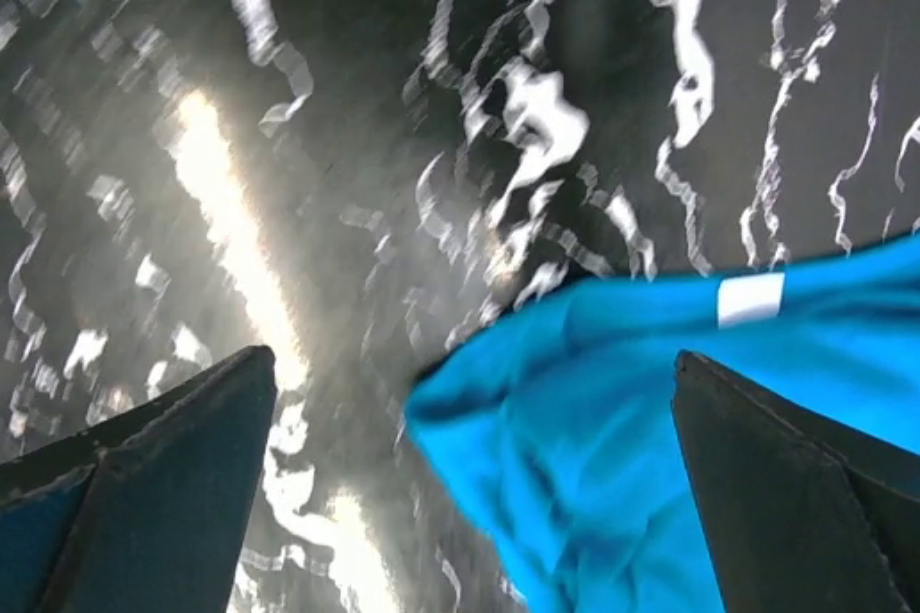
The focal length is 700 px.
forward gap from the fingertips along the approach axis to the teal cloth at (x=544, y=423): 4.9 cm
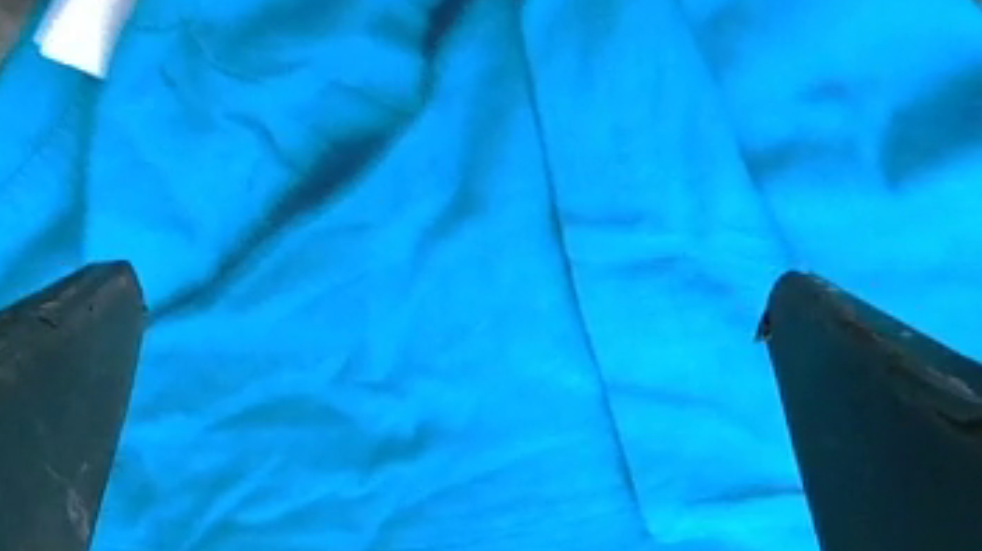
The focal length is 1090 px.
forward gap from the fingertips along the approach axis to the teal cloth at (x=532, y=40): 5.2 cm
